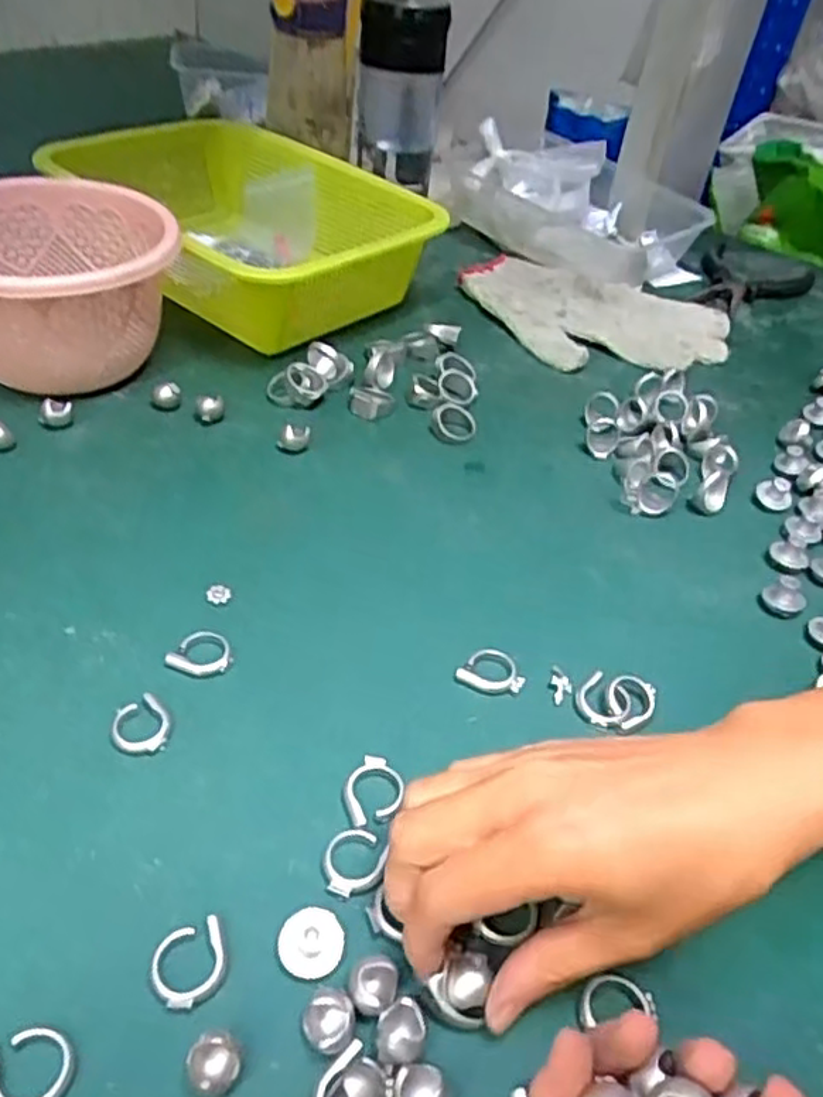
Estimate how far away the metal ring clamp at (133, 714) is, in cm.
33.4
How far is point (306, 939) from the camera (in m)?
0.270
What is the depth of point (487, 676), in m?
0.369
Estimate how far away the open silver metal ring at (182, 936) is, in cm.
26.6
